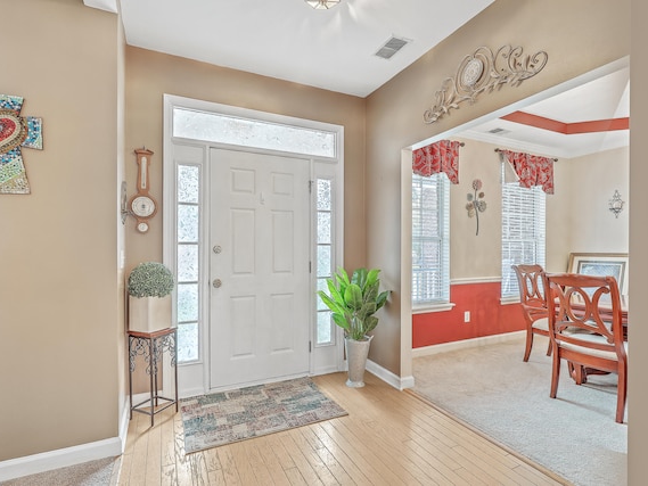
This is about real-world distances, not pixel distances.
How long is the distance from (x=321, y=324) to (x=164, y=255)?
63.8 inches

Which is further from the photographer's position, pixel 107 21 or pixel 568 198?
pixel 568 198

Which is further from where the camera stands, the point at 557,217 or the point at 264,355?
the point at 557,217

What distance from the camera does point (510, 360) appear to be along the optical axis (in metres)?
3.90

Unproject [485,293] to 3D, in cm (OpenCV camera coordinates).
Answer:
(203, 63, 447)

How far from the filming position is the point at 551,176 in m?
5.09

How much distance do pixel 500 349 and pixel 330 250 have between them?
8.22 ft

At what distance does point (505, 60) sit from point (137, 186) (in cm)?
270

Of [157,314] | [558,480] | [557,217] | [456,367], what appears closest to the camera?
[558,480]

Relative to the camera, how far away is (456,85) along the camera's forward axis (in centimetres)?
255

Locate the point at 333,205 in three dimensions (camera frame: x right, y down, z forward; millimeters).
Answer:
(87, -377, 3505)

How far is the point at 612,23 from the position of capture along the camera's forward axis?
1683mm

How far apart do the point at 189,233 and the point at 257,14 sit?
1.71 m

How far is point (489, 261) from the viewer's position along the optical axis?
452 cm

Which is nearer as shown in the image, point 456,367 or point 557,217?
point 456,367

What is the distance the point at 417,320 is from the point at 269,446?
2.31 metres

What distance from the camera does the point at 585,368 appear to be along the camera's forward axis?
11.1 ft

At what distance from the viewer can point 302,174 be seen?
3.33 meters

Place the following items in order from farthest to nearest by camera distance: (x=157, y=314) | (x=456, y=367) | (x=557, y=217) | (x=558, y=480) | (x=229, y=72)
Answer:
(x=557, y=217)
(x=456, y=367)
(x=229, y=72)
(x=157, y=314)
(x=558, y=480)

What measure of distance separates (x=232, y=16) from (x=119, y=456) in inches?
116

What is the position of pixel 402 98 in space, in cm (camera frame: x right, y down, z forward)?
(70, -129, 313)

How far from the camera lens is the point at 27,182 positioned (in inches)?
76.1

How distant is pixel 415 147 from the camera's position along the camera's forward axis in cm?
308
